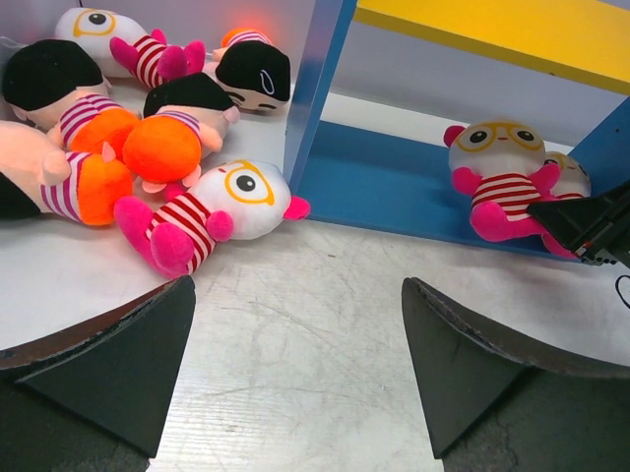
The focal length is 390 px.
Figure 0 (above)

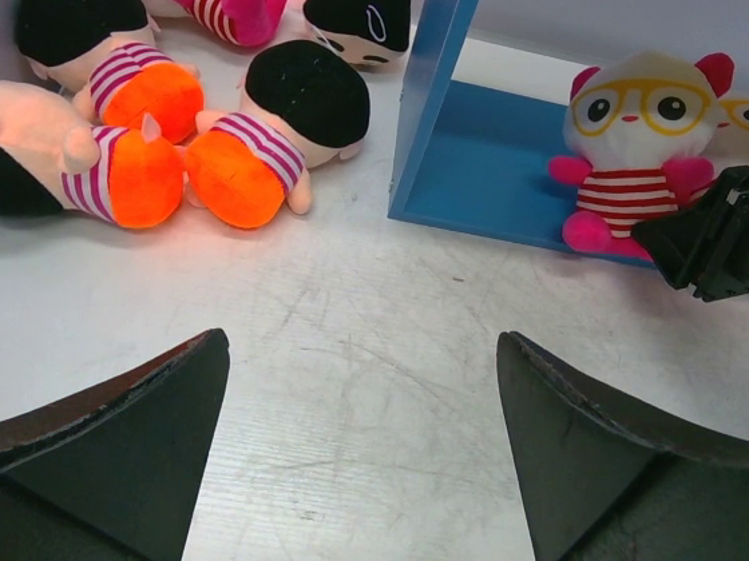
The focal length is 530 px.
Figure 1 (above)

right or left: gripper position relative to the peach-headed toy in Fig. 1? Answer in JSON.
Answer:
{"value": "right"}
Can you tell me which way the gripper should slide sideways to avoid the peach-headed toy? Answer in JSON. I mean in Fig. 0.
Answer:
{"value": "right"}
